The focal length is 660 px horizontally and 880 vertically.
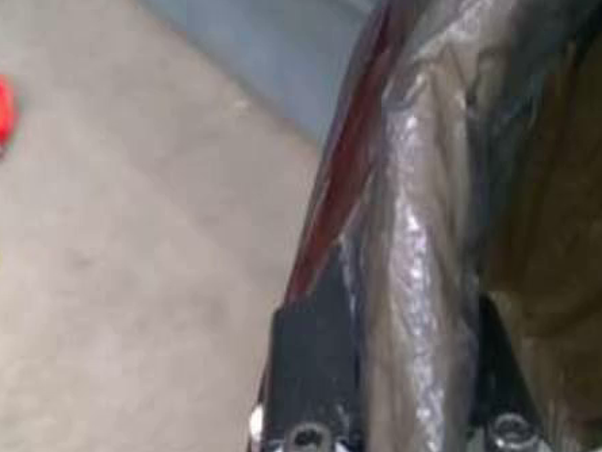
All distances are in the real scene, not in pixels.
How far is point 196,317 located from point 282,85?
229 millimetres

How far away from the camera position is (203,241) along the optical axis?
641mm

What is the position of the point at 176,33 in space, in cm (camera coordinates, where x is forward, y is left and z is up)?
(82.4, 15.2, 17.6)

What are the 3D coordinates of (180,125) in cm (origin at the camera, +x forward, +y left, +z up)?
(73.0, 13.1, 8.1)

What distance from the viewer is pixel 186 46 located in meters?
0.809

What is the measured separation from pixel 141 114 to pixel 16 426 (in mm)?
306

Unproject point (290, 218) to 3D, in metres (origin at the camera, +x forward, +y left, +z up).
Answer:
(0.667, 0.011, 0.004)

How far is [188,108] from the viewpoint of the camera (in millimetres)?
748

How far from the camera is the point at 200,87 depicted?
0.771 m

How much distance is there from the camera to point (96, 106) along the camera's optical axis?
73.9 cm

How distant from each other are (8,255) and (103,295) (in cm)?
9.7

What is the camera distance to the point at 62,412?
52.8 cm

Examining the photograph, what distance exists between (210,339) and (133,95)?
276mm

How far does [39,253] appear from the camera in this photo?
617mm

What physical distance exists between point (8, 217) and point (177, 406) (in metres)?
0.234

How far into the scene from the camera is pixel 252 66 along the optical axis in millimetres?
743

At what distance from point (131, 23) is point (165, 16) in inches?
1.64

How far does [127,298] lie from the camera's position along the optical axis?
59.7 centimetres
